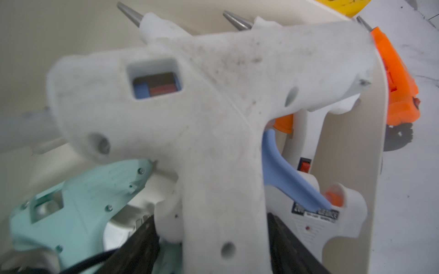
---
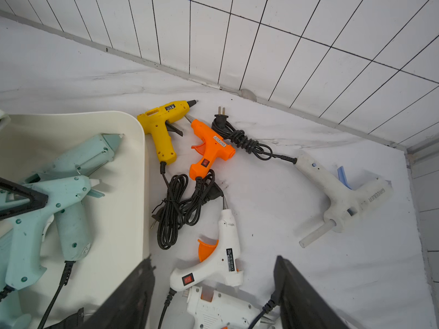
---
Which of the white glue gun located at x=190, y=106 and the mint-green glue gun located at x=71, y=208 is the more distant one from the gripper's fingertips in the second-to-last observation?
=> the mint-green glue gun
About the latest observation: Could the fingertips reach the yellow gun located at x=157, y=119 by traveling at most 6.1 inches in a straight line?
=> no
